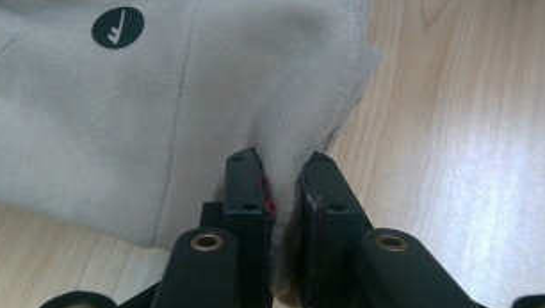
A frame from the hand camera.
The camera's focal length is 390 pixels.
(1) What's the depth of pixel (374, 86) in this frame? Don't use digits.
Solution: twenty centimetres
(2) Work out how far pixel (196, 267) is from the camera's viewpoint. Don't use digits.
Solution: six centimetres
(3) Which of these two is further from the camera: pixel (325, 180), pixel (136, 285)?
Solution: pixel (136, 285)
